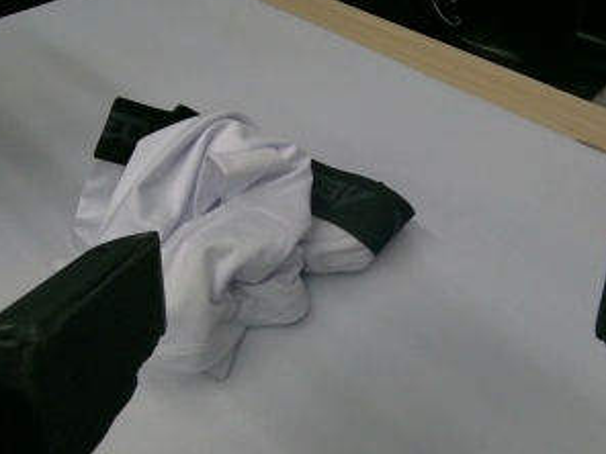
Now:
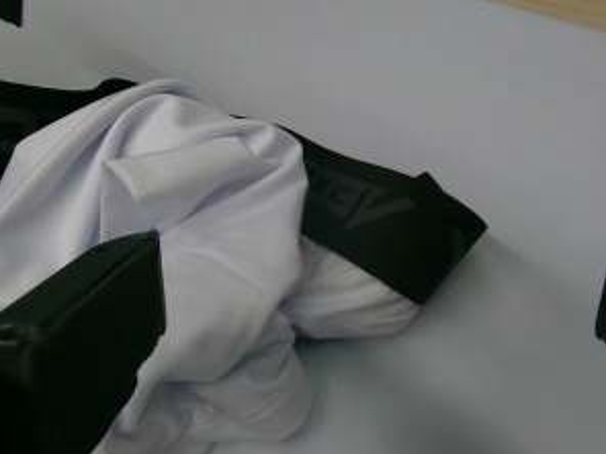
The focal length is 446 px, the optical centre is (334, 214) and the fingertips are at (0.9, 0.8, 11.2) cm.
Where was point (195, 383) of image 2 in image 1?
[246, 283]
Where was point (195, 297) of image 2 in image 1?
[255, 231]
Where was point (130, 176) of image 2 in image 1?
[222, 162]
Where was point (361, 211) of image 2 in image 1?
[343, 198]
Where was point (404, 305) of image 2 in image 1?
[366, 252]
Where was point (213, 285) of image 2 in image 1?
[265, 225]
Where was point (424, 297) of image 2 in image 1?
[377, 250]
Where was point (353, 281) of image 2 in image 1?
[338, 235]
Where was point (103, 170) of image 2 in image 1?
[203, 158]
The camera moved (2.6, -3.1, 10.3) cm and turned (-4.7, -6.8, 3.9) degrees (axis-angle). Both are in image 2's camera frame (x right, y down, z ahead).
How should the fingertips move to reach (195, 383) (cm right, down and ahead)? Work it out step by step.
In image 1: (246, 283)
Lens distortion: small
With the camera's turn undone = (246, 283) rotated by (4.7, 6.8, -3.9) degrees = (304, 249)
Parallax in y = 249 − 383 = -134 px
Pixels from centre = 249 − 214 = 35 px
Depth = (focal length × move down − pixels from centre × move ahead) ÷ parallax = (446 × (-3.1) − 35 × 10.3) ÷ (-134) = (-1382.6 − 360.5) ÷ (-134) = -1743.1 ÷ (-134) = 13.0 cm
Right of the camera = (x − centre x) × depth ÷ focal length = (195 − 334) × 13.0 ÷ 446 = -4.1 cm
Down from the camera = (y − centre y) × depth ÷ focal length = (383 − 214) × 13.0 ÷ 446 = 4.9 cm
Offset = (right, down, depth) − fingertips = (-4.1, 4.9, 13.0) − (0.9, 0.8, 11.2) = (-5.0, 4.1, 1.8) cm
Between the fingers? no
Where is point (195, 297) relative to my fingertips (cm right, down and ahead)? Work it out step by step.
In image 1: (255, 231)
Lens distortion: small
With the camera's turn undone = (255, 231) rotated by (4.7, 6.8, -3.9) degrees = (309, 198)
Parallax in x = 309 − 195 = 114 px
Pixels from centre = 309 − 334 = -25 px
Depth = (focal length × move right − pixels from centre × move ahead) ÷ parallax = (446 × 2.6 − (-25) × 10.3) ÷ 114 = (1159.6 − (-257.5)) ÷ 114 = 1417.1 ÷ 114 = 12.4 cm
Right of the camera = (x − centre x) × depth ÷ focal length = (195 − 334) × 12.4 ÷ 446 = -3.9 cm
Down from the camera = (y − centre y) × depth ÷ focal length = (297 − 214) × 12.4 ÷ 446 = 2.3 cm
Offset = (right, down, depth) − fingertips = (-3.9, 2.3, 12.4) − (0.9, 0.8, 11.2) = (-4.8, 1.5, 1.2) cm
Between the fingers? no
